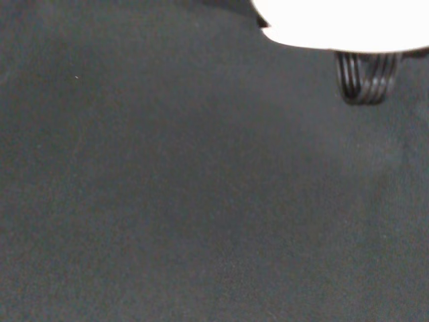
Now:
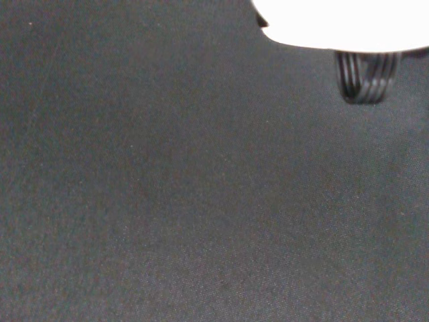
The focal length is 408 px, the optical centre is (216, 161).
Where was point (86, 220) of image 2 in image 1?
[117, 237]
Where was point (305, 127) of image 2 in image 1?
[300, 162]
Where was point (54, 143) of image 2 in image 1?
[93, 173]
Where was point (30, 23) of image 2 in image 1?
[76, 77]
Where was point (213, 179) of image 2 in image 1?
[223, 204]
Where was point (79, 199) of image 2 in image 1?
[111, 220]
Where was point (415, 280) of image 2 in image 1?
[398, 295]
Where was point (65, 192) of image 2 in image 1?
[100, 214]
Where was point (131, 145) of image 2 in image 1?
[156, 175]
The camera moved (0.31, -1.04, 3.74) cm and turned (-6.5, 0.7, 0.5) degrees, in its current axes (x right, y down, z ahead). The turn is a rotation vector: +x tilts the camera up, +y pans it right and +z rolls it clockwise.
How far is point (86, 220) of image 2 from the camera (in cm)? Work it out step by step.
Same point in image 1: (117, 237)
Lens distortion: small
With the camera's turn undone = (117, 237) rotated by (6.5, -0.7, -0.5) degrees = (114, 191)
Disparity in y = 191 - 220 = -29 px
Pixels from centre = 191 - 161 = 30 px
Depth = (focal length * move down - pixels from centre * move ahead) / disparity = (408 * (-1.04) - 30 * 3.74) / (-29) = (-424.32 - 112.2) / (-29) = -536.52 / (-29) = 18.5 cm
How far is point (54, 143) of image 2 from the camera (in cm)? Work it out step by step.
Same point in image 1: (93, 173)
Lens distortion: small
With the camera's turn undone = (93, 173) rotated by (6.5, -0.7, -0.5) degrees = (87, 128)
Disparity in x = 87 - 54 = 33 px
Pixels from centre = 87 - 216 = -129 px
Depth = (focal length * move right - pixels from centre * move ahead) / disparity = (408 * 0.31 - (-129) * 3.74) / 33 = (126.48 - (-482.46)) / 33 = 608.94 / 33 = 18.5 cm
